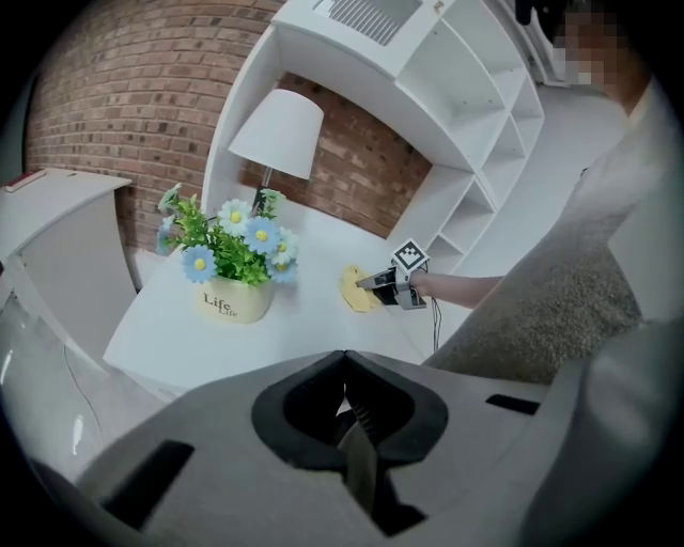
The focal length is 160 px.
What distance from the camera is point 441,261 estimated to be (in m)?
0.753

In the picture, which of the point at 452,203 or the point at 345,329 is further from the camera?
the point at 452,203

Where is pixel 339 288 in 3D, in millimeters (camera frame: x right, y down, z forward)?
(-8, 45, 411)

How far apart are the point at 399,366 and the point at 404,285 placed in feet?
0.951

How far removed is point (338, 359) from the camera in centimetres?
9.4

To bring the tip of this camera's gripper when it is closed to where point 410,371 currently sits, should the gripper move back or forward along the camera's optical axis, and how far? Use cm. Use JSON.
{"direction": "back", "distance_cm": 3.8}

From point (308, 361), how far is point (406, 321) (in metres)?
0.428

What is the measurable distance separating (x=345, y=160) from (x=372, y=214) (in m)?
0.284

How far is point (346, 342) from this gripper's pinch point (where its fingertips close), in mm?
197

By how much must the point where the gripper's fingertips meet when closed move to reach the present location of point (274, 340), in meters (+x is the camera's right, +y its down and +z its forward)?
(-0.113, 0.053, 0.117)

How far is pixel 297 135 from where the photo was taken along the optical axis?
27.2 centimetres

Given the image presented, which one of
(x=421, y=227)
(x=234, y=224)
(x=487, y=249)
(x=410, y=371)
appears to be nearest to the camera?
(x=410, y=371)

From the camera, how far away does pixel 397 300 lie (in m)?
0.377

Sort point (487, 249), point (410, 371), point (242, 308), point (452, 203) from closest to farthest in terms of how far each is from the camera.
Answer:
1. point (410, 371)
2. point (242, 308)
3. point (452, 203)
4. point (487, 249)

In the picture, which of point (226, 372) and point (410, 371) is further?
point (226, 372)

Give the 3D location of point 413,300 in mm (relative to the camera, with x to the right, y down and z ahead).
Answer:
(167, 69, 358)

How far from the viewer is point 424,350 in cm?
37.8

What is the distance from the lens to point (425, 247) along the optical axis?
0.567 meters

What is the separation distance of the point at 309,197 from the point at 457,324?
0.882m

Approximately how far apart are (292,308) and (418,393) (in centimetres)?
27.3

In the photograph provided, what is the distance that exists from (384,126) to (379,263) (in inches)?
23.33

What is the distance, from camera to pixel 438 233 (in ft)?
1.766

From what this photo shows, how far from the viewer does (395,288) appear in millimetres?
380

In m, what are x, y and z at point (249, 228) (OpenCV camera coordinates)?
(-0.084, -0.039, 0.131)

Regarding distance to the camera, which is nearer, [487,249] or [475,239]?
[475,239]

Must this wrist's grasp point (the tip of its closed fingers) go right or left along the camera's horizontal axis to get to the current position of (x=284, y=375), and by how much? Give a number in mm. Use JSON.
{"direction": "left", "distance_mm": 36}

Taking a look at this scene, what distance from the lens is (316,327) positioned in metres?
0.286
